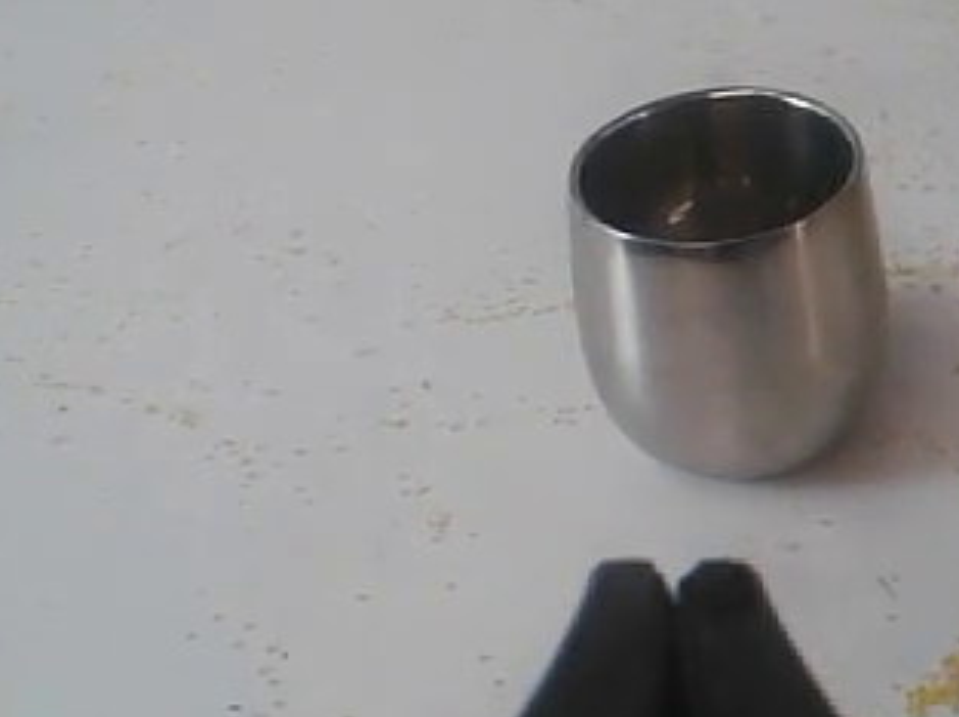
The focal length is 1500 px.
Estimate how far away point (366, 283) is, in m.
0.443
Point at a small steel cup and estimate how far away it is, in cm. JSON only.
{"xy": [755, 338], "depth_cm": 31.6}
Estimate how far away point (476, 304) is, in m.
0.427
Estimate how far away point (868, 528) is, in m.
0.337
